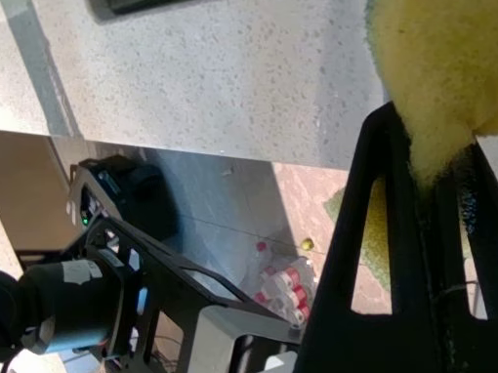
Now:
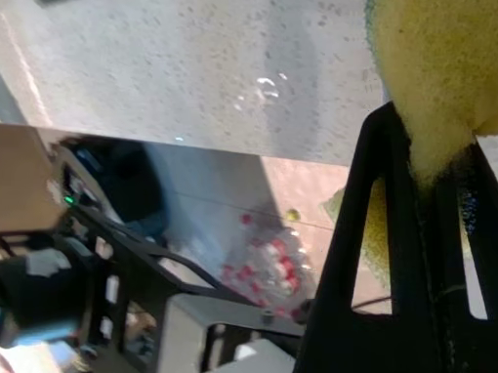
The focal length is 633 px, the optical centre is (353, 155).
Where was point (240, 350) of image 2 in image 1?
[269, 361]
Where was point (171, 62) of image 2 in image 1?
[225, 77]
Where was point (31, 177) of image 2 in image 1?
[51, 197]
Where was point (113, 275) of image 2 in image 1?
[143, 287]
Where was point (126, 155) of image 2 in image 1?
[144, 179]
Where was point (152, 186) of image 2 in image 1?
[169, 211]
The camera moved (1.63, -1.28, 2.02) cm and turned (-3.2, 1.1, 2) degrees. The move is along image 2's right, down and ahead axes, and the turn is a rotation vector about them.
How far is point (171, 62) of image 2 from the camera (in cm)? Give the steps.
Match in image 1: (225, 77)
Lens distortion: small
Corrected for the turn = (225, 77) rotated by (3.2, -1.1, -2) degrees = (208, 45)
Parallax in x = 208 - 171 = 37 px
Pixels from centre = 208 - 353 = -145 px
Depth = (focal length * move right - pixels from centre * move ahead) / parallax = (633 * 1.63 - (-145) * 2.02) / 37 = (1031.79 - (-292.9)) / 37 = 1324.69 / 37 = 35.8 cm
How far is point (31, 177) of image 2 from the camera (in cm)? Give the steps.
Match in image 1: (51, 197)
Lens distortion: small
Corrected for the turn = (51, 197) rotated by (3.2, -1.1, -2) degrees = (38, 173)
Parallax in x = 38 - 31 = 7 px, too small to triangulate
Depth: about 323.3 cm
